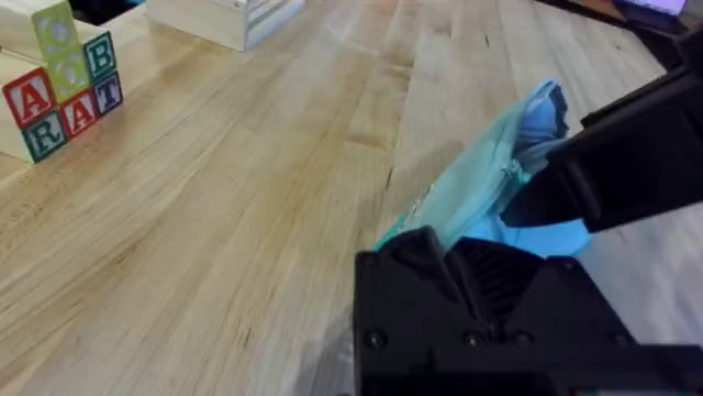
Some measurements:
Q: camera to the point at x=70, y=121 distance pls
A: Around 281 mm.
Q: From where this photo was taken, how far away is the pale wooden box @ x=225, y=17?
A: About 408 mm.
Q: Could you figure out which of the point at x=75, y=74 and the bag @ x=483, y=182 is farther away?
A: The point at x=75, y=74 is further away.
